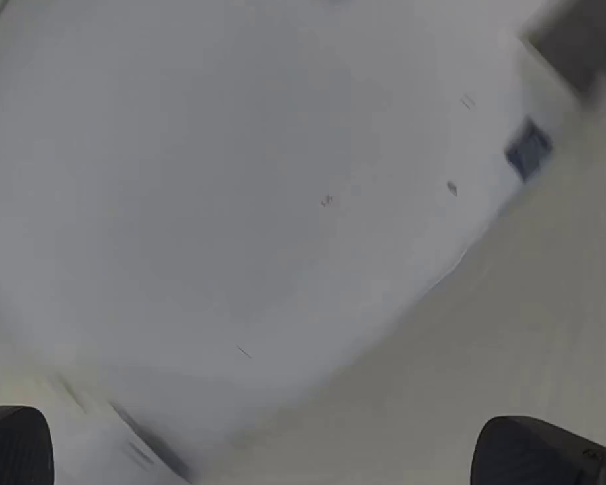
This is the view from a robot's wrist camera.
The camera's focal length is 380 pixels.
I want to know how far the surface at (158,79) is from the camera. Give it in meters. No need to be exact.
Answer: 1.33 m
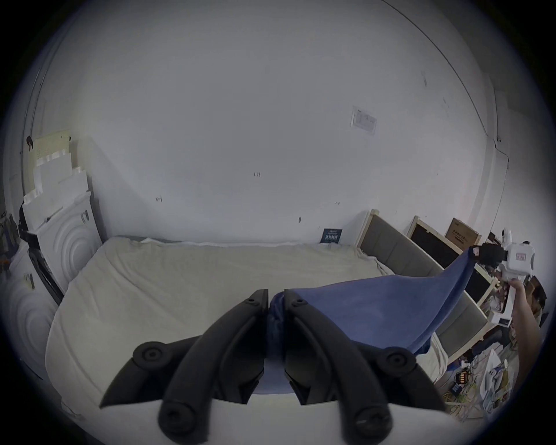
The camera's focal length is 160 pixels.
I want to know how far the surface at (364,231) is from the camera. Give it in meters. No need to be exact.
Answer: 1.25 m
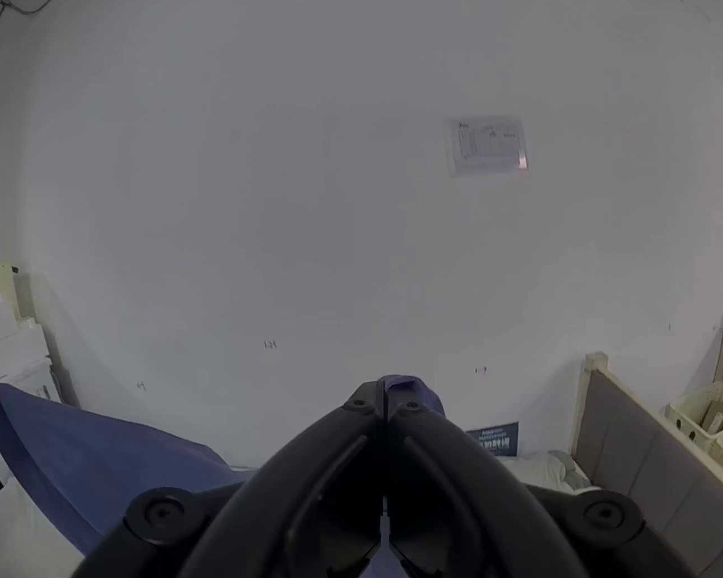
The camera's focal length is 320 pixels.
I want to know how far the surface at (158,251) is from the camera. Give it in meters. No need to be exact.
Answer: 0.90 m
